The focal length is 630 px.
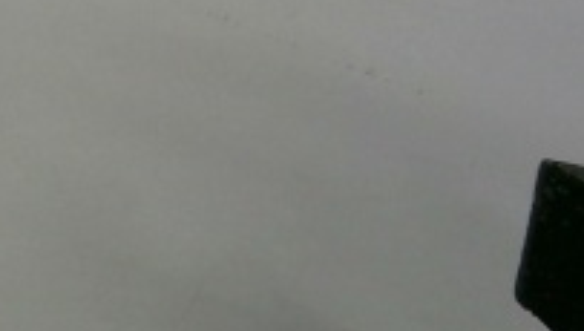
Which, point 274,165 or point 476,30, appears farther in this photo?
point 476,30

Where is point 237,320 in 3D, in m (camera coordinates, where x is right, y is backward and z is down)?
(-0.012, -0.138, 0.034)

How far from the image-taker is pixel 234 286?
0.143 m

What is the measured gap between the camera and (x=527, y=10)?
20.5 cm

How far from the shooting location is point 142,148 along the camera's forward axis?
0.161 m

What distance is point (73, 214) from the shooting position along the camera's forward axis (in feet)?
0.485

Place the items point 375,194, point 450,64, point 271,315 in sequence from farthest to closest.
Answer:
1. point 450,64
2. point 375,194
3. point 271,315

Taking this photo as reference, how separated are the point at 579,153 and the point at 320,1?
8.3 cm

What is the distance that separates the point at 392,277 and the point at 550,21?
102 millimetres

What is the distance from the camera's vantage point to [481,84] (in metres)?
0.185

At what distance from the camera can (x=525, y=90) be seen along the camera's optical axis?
0.186 m

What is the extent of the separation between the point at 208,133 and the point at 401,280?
60mm

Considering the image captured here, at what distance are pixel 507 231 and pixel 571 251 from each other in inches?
2.71

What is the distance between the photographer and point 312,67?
0.183 meters

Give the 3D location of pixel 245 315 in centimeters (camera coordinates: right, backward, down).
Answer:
(-1.1, -14.0, 3.3)

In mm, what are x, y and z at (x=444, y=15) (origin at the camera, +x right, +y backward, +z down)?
(45, -201, -46)

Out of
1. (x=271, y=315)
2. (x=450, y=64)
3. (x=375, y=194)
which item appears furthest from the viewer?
(x=450, y=64)

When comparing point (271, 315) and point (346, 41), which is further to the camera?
point (346, 41)

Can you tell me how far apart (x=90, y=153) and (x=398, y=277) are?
0.266ft

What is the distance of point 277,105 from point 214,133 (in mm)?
20

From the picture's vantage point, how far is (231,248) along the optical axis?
0.148 m

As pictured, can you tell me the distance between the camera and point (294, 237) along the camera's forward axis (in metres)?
0.152

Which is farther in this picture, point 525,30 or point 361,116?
point 525,30
